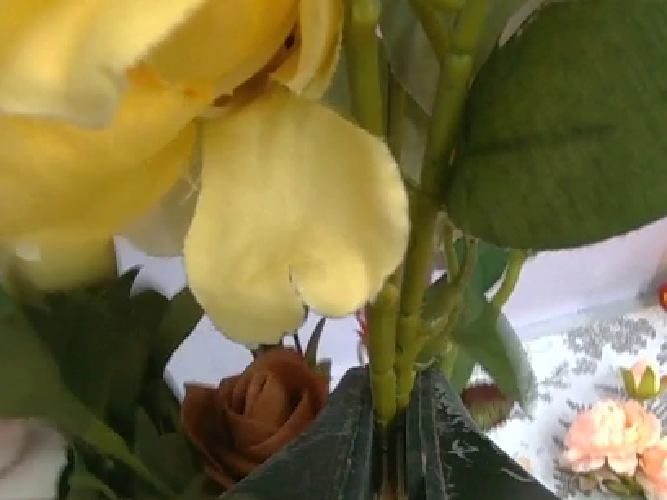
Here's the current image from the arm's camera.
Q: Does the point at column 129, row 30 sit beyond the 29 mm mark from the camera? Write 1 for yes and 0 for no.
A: 1
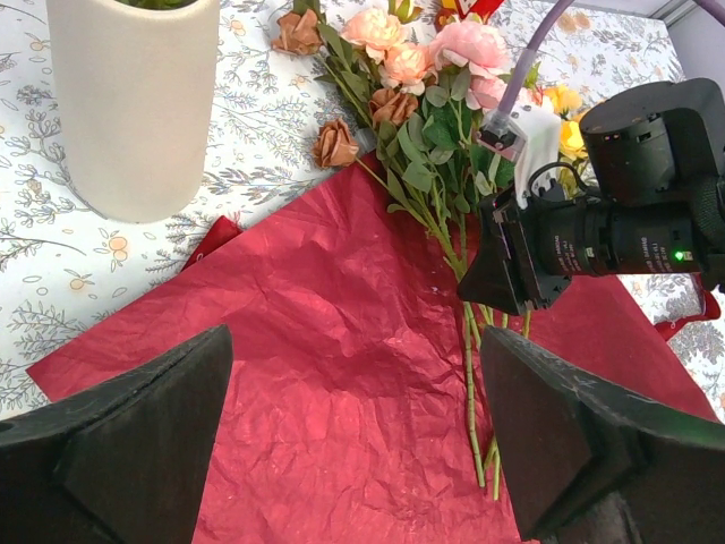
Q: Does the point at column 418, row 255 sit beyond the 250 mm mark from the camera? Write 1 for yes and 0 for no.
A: 1
